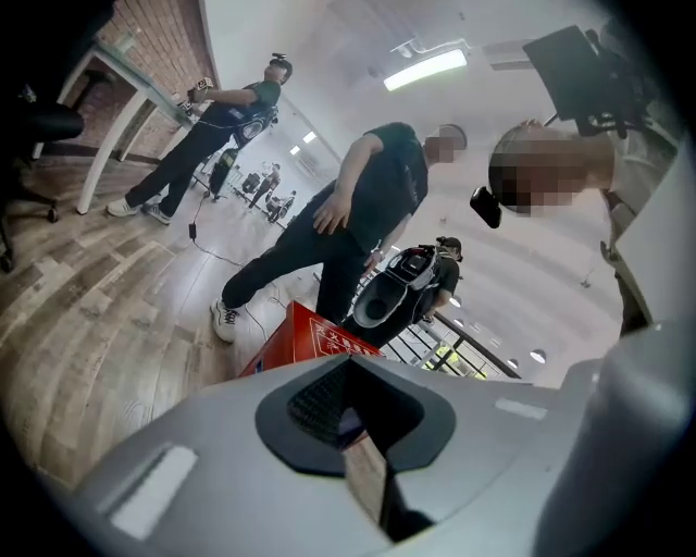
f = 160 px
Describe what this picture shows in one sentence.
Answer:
A tilted wide-angle view of a bright indoor room where several people in dark clothes are standing, some wearing bulky gear on their backs, with a red box just beyond the grey device in the foreground.
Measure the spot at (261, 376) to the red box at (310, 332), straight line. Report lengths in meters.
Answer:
That's roughly 0.218 m.
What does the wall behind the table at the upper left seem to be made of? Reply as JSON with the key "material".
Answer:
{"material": "brick"}
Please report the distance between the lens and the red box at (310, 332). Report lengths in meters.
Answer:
I'd say 0.283 m.
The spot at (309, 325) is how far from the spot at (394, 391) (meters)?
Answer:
roughly 0.252 m
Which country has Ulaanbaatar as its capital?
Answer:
Mongolia
